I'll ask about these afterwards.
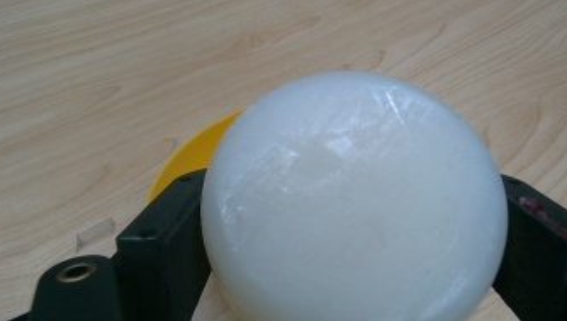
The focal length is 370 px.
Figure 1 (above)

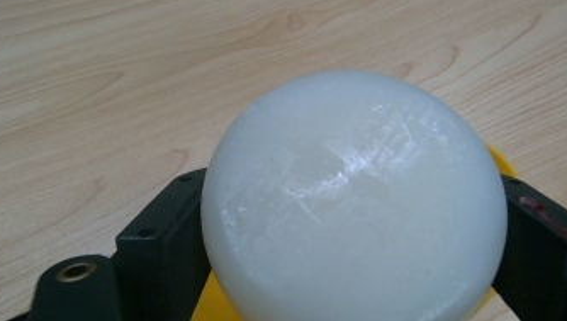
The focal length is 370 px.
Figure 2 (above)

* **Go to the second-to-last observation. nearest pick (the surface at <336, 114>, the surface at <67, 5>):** The surface at <336, 114>
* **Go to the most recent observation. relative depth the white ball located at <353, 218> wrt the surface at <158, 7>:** -16.5 centimeters
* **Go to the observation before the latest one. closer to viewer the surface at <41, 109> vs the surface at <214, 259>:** The surface at <214, 259>
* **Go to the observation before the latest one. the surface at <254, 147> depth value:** 8.0 centimeters
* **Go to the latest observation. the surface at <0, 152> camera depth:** 19.3 centimeters
